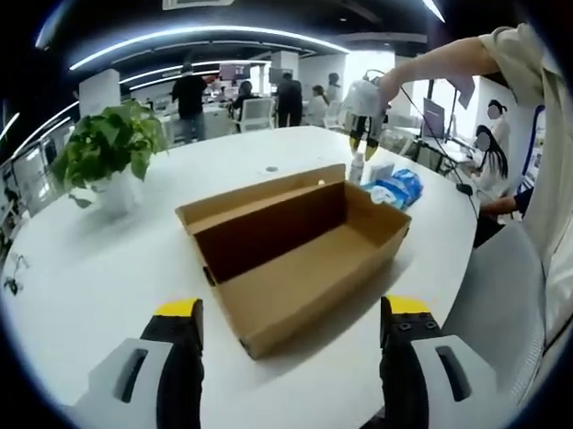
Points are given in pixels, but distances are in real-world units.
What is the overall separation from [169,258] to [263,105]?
2696mm

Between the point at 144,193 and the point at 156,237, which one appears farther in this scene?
the point at 144,193

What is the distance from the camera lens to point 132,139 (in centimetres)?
35.4

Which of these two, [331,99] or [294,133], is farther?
[331,99]

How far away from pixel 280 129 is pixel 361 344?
1207mm

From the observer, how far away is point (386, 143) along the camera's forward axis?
2398mm

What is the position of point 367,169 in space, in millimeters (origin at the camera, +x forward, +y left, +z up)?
(657, -296, 166)

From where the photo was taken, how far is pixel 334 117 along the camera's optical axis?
9.946ft

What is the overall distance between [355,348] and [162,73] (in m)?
7.17

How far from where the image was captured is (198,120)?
230.4 centimetres

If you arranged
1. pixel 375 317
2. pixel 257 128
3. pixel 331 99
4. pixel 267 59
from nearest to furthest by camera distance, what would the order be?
pixel 375 317, pixel 257 128, pixel 331 99, pixel 267 59

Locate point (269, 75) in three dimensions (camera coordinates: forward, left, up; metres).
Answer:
(2.926, 0.344, 2.569)

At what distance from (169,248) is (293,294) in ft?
0.81

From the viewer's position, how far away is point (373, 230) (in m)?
0.34

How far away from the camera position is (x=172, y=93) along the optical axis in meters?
1.93

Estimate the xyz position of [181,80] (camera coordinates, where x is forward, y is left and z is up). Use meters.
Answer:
(1.810, 1.386, 1.745)

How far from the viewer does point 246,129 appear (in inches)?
99.32

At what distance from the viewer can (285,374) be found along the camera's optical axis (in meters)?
0.17

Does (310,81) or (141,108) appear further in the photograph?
(310,81)

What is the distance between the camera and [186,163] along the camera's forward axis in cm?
68.2

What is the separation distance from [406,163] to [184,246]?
92.8cm

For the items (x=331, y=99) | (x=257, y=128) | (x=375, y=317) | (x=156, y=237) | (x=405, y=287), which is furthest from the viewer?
(x=331, y=99)

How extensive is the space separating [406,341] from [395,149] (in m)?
2.84
